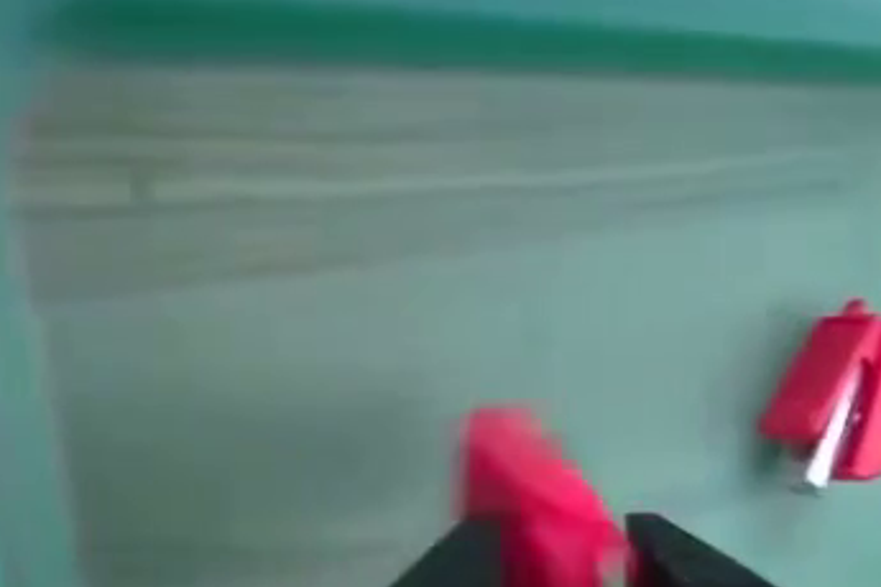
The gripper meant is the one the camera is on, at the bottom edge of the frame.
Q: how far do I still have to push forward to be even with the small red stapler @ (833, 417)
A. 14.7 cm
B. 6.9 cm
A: B
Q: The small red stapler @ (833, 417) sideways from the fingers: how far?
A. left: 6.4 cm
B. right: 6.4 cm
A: B
